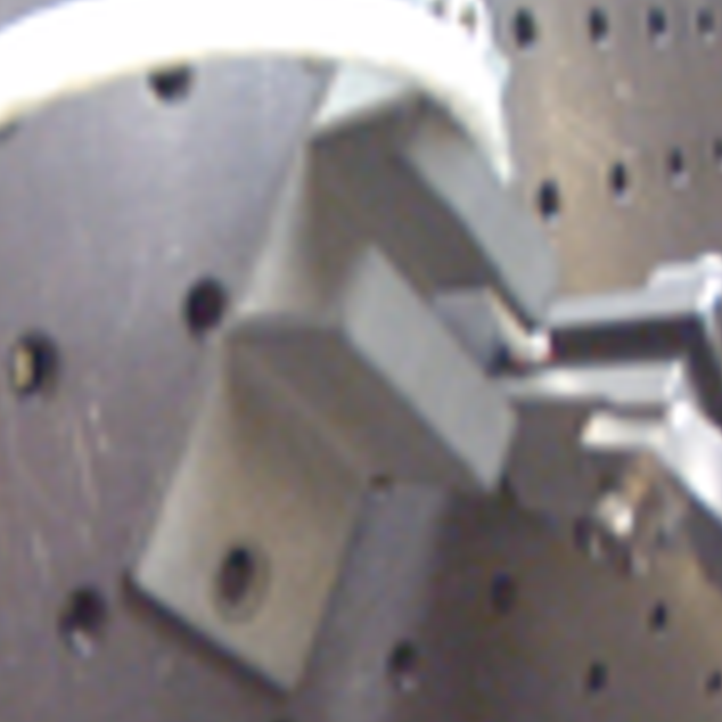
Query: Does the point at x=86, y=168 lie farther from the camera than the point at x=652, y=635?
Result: No.
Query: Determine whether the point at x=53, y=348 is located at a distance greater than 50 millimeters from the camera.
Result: Yes.
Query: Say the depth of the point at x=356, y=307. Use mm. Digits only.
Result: 99
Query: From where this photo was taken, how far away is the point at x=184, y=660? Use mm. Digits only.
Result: 116
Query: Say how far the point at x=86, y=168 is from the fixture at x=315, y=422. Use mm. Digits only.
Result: 43
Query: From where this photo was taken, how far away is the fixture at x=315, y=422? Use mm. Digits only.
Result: 126
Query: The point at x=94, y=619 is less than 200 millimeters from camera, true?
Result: Yes.
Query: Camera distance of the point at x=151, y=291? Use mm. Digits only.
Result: 114
